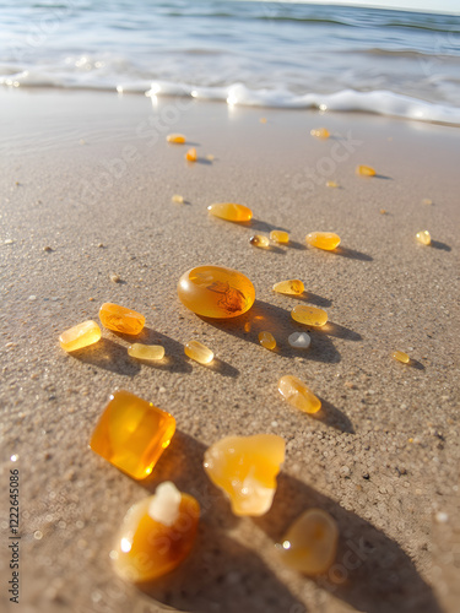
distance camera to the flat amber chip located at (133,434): 16 cm.
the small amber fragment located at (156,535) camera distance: 14 cm.
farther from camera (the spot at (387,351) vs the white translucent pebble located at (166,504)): The spot at (387,351).
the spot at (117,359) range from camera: 20 cm.
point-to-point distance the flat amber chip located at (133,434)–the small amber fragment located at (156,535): 3 cm.
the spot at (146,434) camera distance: 16 cm.
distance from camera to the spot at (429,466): 17 cm.
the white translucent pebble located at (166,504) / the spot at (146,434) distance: 2 cm.
